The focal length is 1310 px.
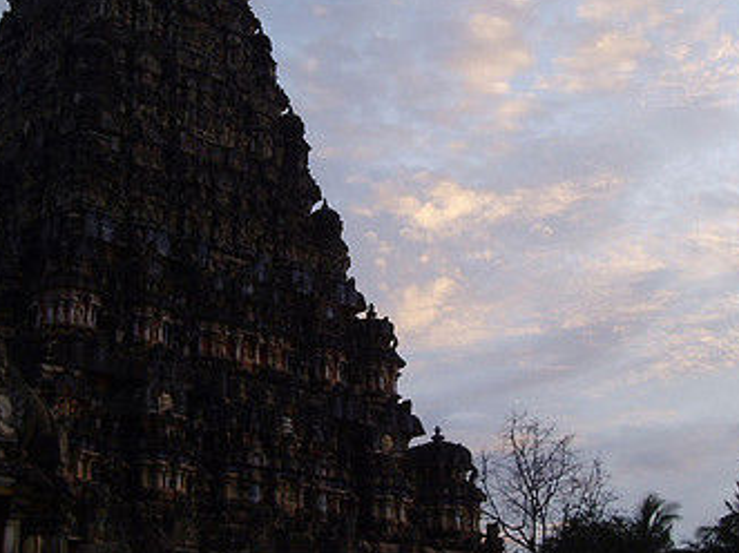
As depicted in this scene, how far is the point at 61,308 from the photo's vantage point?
38514 mm

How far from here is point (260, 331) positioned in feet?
144

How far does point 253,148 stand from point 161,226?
6863 mm

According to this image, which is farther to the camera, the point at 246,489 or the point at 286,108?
the point at 286,108

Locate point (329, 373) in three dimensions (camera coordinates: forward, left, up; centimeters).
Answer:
(4591, 141, -340)

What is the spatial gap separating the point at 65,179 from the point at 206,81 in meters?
8.39

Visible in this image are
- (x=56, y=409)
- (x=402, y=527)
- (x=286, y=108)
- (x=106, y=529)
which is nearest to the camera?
(x=106, y=529)

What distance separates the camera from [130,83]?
149 ft

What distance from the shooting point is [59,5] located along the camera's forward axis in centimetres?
4865

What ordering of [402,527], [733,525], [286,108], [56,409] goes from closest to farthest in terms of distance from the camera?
[56,409] → [402,527] → [286,108] → [733,525]

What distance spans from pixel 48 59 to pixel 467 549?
22.8 meters

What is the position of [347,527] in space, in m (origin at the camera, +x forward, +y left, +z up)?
(37.16, 0.64, -7.13)

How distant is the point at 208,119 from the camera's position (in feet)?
155

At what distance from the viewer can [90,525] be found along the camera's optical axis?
17912 mm

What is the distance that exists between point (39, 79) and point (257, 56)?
10067 mm

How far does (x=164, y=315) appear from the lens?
4071cm

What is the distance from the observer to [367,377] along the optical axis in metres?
47.5

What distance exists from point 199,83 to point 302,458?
1471 centimetres

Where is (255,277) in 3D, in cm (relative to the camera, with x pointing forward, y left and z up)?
(4504, 392, -4)

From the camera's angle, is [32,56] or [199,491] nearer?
[199,491]

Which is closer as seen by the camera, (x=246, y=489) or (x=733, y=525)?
(x=246, y=489)

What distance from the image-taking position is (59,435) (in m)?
17.8

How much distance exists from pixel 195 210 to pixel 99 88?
5.20 metres
